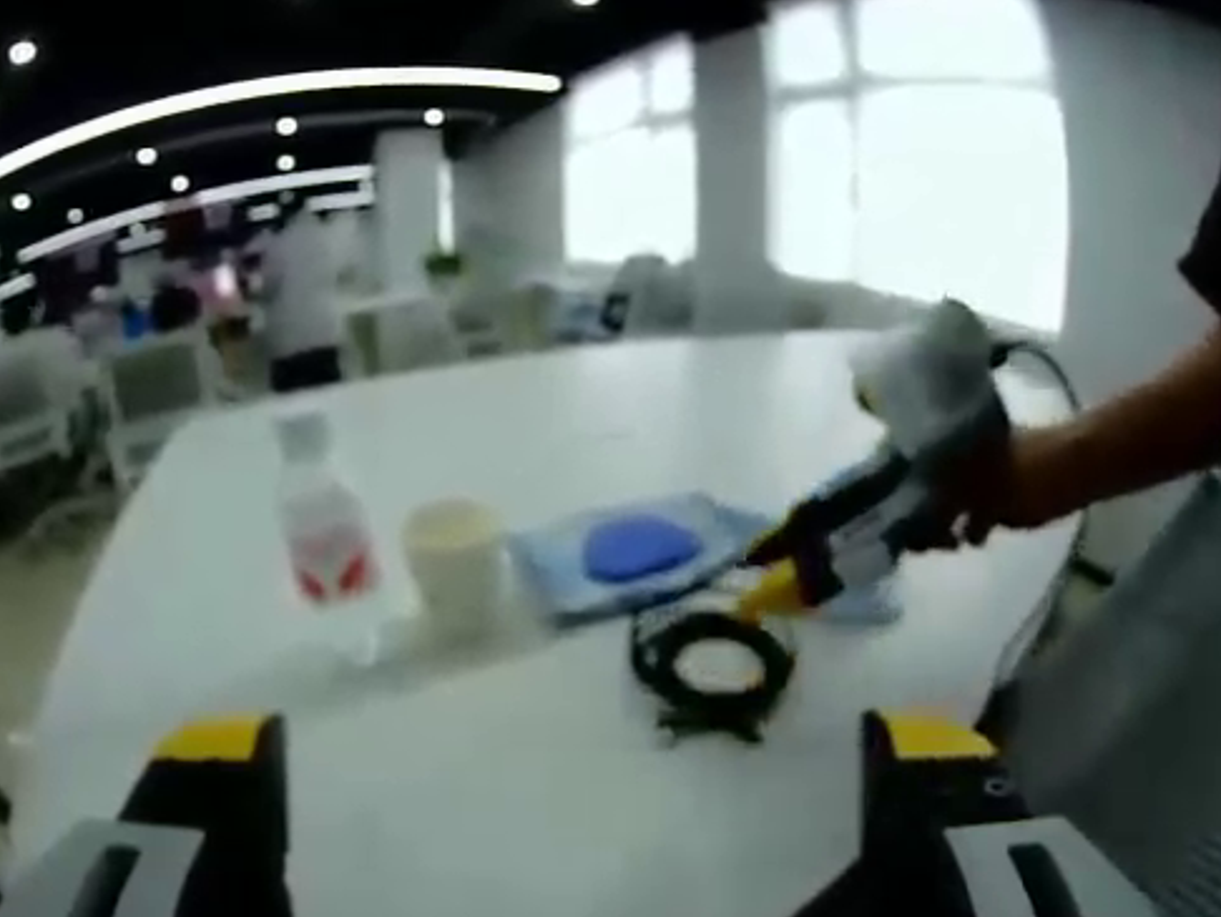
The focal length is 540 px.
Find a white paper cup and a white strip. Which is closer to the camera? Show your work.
White paper cup: at (453, 536), depth: about 34.5 cm
White strip: at (375, 76), depth: about 330.9 cm
Compare the depths: 34.5 < 330.9
Closer: white paper cup
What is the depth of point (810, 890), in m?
0.181
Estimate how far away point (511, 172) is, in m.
5.188
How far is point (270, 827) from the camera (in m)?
0.064
